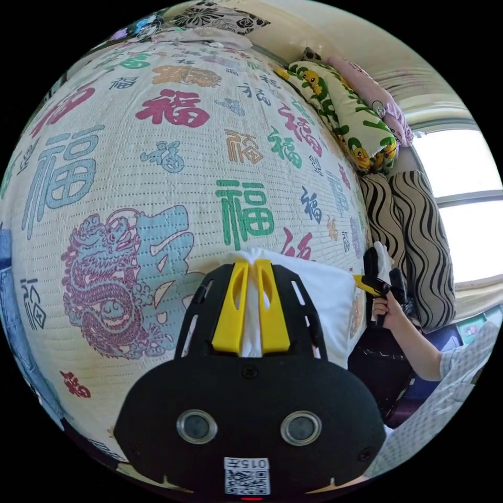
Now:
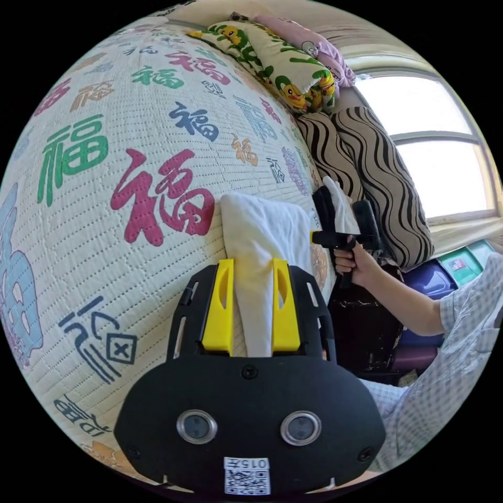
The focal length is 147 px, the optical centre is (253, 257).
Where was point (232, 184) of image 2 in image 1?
[325, 256]
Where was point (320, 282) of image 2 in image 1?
[354, 326]
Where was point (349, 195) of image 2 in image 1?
[392, 256]
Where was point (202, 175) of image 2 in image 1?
[314, 250]
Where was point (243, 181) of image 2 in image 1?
[329, 253]
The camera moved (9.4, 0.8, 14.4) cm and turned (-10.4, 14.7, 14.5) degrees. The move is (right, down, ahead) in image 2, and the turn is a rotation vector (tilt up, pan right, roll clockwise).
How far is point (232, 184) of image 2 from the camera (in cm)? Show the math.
Match in image 1: (325, 256)
Lens distortion: too large to triangulate
Depth ≈ 18.2 cm
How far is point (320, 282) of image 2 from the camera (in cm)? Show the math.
Match in image 1: (354, 326)
Lens distortion: too large to triangulate
Depth ≈ 38.5 cm
